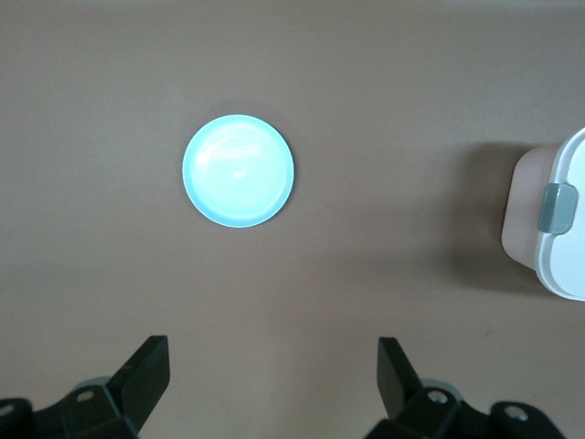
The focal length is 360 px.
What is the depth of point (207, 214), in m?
0.599
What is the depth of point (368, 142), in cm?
59.6
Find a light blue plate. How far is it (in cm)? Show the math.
Location: (239, 168)
Opposite edges: (238, 115), (238, 227)
Size in the image = 227 - 115 = 112 px
Physical size: about 18.4 cm
Distance = focal length * physical size / size in the image = 360 * 18.4 / 112 = 59.1 cm
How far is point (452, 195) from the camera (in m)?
0.606
